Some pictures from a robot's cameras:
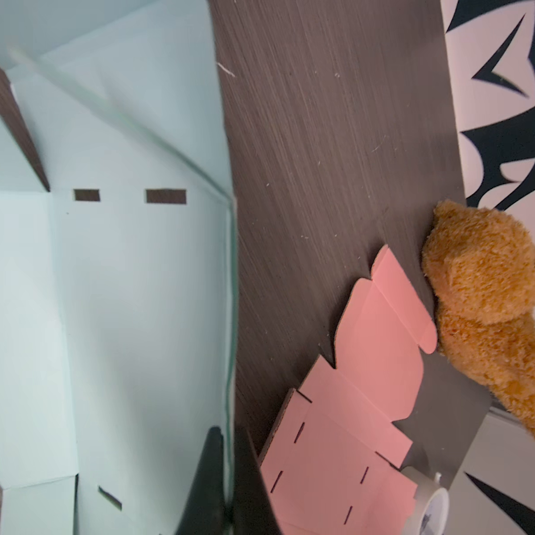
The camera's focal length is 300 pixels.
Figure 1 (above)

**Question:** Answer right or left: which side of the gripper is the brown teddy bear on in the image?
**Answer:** right

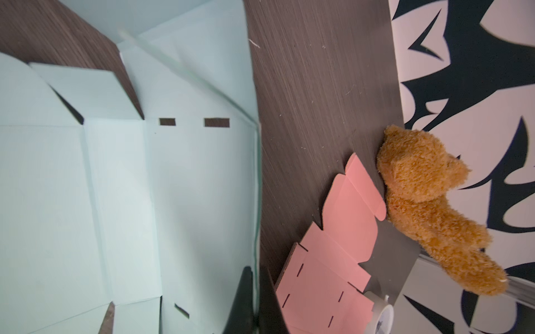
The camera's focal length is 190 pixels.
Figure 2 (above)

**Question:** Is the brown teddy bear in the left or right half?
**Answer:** right

